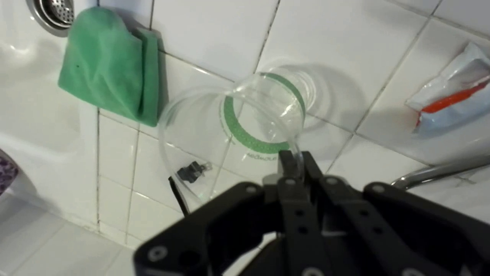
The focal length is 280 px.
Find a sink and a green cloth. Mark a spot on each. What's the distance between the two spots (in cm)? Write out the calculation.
Sink: at (38, 115), depth ≈ 38.0 cm
Green cloth: at (107, 65), depth ≈ 27.5 cm
Offset across the image ≈ 15.1 cm
Depth offset = 38.0 − 27.5 = 10.5 cm
Distance = √(offset across the image² + depth offset²) = √(15.1² + 10.5²) = 18.4 cm
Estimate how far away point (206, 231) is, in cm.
9.4
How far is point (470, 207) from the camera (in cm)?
27.1
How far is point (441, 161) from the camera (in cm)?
26.0
